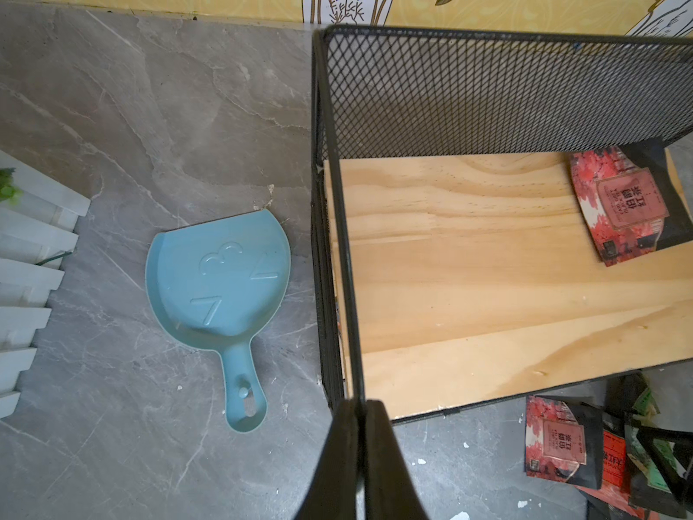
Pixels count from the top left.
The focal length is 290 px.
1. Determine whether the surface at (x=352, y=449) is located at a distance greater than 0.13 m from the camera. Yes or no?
no
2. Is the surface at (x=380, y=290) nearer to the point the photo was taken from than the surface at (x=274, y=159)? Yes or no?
yes
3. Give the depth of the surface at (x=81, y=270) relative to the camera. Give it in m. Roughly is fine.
0.31 m
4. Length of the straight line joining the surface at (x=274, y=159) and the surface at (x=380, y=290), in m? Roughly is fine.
0.25 m
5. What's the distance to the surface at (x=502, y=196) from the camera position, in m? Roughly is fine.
0.20 m
